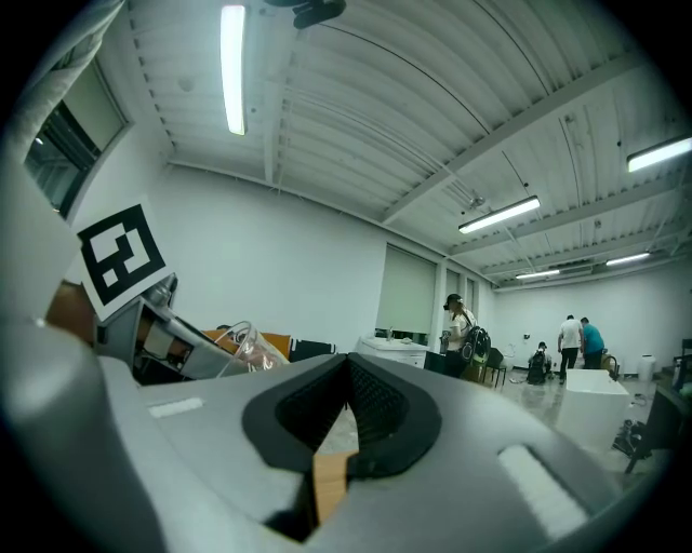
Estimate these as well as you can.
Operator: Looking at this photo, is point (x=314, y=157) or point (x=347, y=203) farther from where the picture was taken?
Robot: point (x=347, y=203)
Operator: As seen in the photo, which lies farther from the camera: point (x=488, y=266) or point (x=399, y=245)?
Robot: point (x=488, y=266)
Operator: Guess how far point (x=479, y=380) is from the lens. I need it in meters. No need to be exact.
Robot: roughly 2.3 m
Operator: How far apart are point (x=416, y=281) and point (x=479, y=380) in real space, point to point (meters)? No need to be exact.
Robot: roughly 2.5 m
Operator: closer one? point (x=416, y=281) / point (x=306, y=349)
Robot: point (x=306, y=349)
